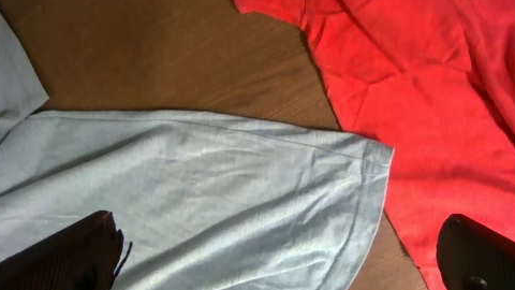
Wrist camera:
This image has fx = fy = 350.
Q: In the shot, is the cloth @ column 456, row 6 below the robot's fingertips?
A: No.
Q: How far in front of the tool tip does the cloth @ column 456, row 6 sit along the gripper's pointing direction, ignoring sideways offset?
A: Looking down the gripper's axis, the fingertips are behind the cloth @ column 456, row 6 by 22.2 centimeters.
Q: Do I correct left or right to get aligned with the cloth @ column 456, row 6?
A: Aligning the TCP with the cloth @ column 456, row 6 requires a shift to the right.
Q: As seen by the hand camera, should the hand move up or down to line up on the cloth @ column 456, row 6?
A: In the camera picture, the jaws need to travel toward the cloth @ column 456, row 6 by going up.
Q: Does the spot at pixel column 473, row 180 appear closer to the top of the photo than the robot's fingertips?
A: Yes.
